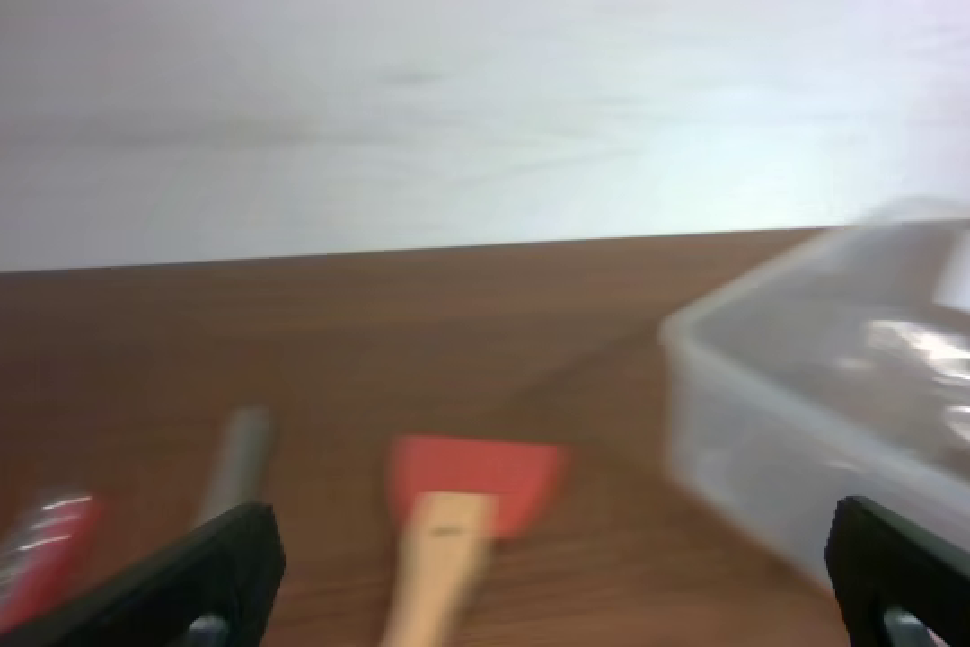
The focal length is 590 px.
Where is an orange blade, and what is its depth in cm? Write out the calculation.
Pixel: (511, 469)
Endpoints: (393, 480), (548, 492)
Span in the image = sqrt((548 - 393)^2 + (492 - 480)^2) = 155 px
True span ≈ 8.7 cm
Distance from the camera = focal length * true span / span in the image = 590 * 8.7 / 155 = 33.1 cm
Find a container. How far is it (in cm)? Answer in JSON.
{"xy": [902, 365], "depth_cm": 43.1}
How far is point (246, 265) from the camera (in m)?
0.584
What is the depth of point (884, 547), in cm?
8.0
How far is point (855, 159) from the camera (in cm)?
62.9
